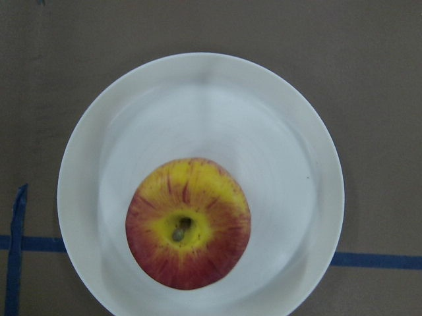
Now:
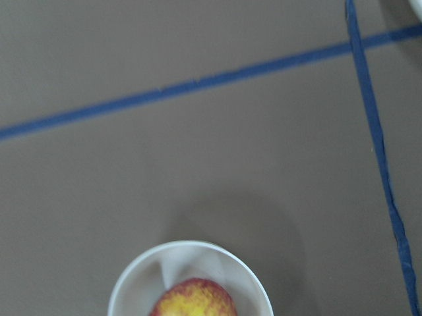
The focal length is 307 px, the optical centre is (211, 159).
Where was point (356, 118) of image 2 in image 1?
out of view
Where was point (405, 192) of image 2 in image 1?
out of view
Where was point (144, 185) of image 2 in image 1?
out of view
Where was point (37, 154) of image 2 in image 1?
out of view
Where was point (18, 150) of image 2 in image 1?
out of view
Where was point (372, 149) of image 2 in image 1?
out of view
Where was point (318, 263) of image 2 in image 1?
out of view
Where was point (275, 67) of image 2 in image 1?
out of view
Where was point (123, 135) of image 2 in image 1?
out of view
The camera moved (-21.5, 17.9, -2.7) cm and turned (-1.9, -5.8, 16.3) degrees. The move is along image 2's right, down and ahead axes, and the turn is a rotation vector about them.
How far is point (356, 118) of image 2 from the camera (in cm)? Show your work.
Same point in image 1: out of view, so can't triangulate
Depth by eye ~ 25.2 cm
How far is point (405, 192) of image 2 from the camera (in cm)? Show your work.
Same point in image 1: out of view, so can't triangulate
Depth by eye ~ 24.9 cm
